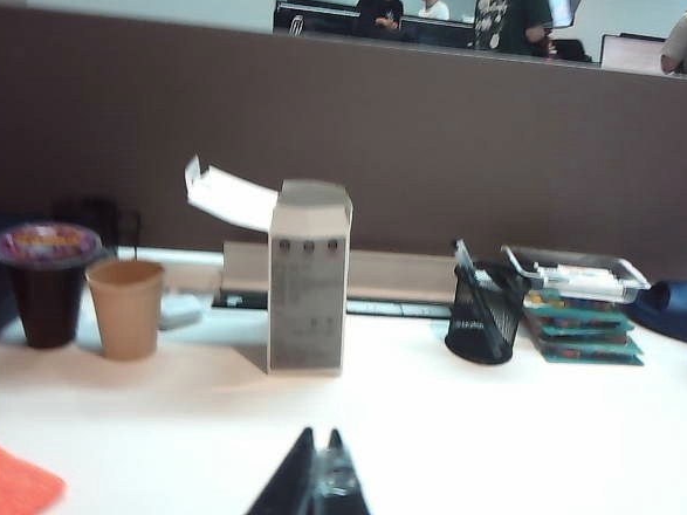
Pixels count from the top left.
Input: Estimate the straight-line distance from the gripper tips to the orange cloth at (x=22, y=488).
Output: Approx. 41.0 cm
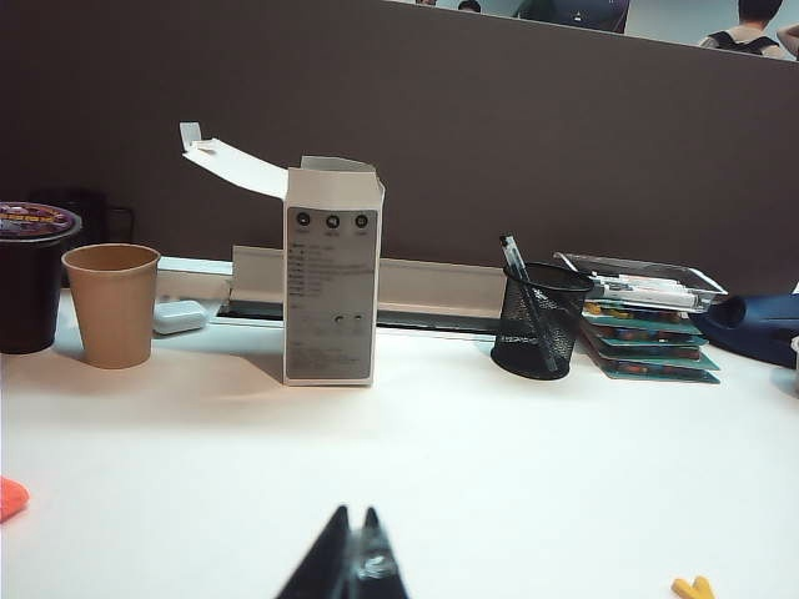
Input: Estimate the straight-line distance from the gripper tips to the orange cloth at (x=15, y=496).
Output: Approx. 33.5 cm
